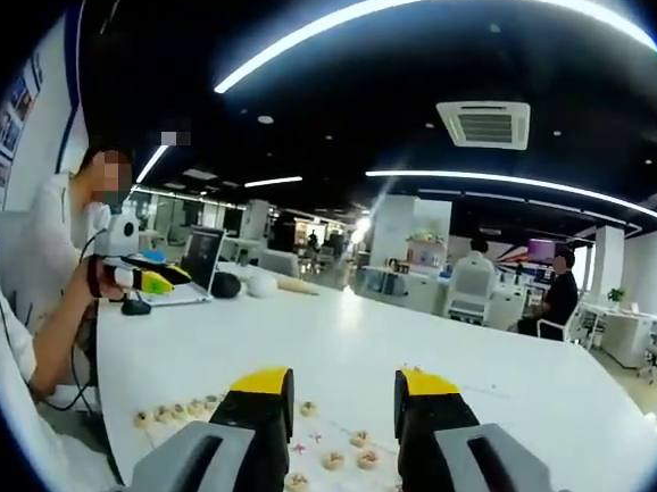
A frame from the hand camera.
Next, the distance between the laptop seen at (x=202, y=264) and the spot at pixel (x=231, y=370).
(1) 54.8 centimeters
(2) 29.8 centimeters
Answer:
1
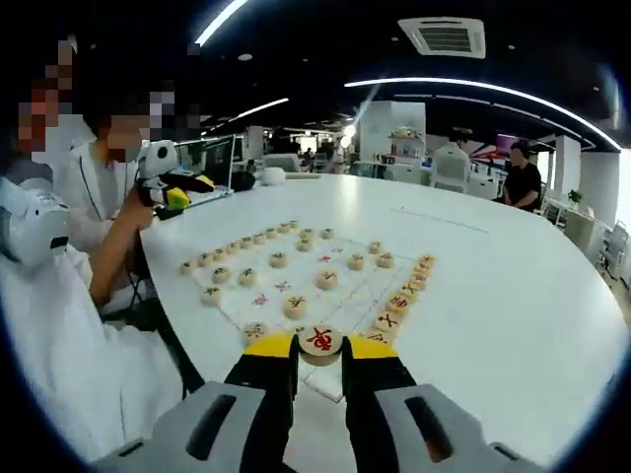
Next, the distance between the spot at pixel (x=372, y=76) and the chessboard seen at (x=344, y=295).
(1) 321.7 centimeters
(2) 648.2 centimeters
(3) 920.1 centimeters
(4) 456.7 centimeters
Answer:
4
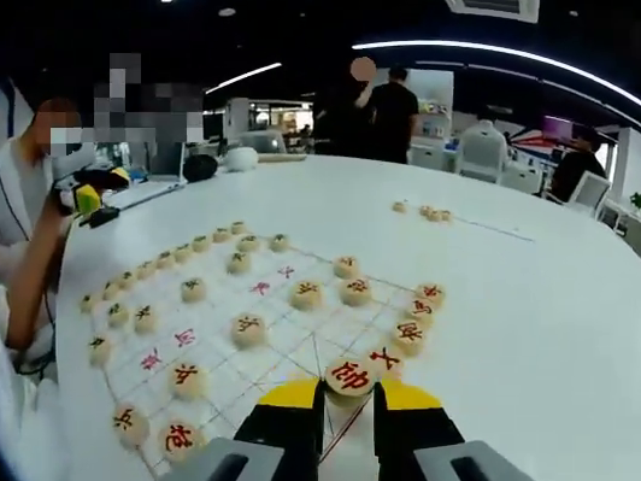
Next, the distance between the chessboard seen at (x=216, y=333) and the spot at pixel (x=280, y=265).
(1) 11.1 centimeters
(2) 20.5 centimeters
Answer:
1
